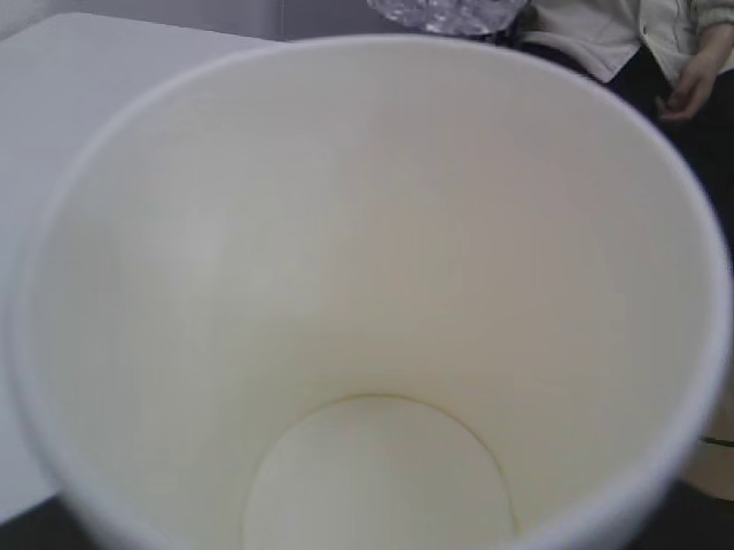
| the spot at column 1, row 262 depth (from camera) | 336 mm |
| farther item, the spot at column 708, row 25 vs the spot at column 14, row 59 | the spot at column 708, row 25 |
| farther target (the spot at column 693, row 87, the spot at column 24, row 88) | the spot at column 693, row 87 |
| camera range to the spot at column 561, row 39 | 1116 mm |
